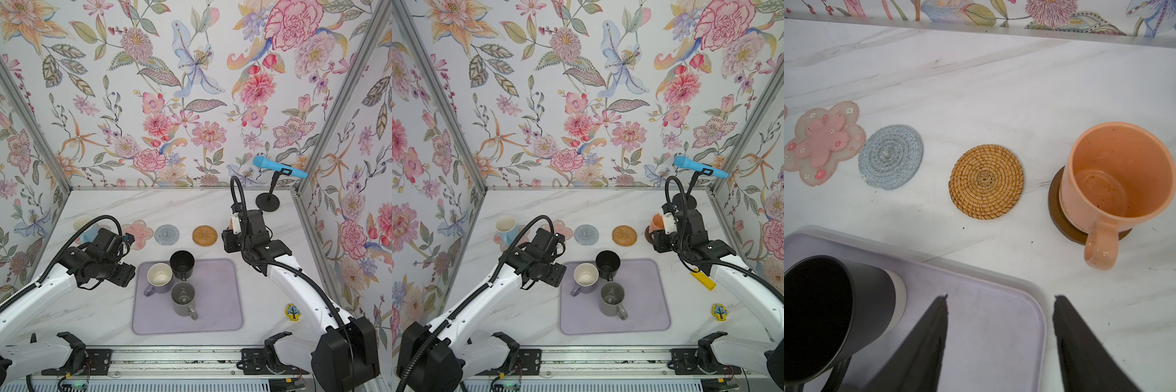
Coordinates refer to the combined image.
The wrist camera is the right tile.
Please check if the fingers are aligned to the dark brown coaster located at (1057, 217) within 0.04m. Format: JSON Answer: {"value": false}
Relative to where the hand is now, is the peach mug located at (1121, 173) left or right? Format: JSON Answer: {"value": "right"}
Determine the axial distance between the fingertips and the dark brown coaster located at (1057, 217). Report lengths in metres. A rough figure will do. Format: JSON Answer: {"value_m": 0.17}
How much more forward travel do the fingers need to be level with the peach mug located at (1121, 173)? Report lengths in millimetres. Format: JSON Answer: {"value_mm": 176}
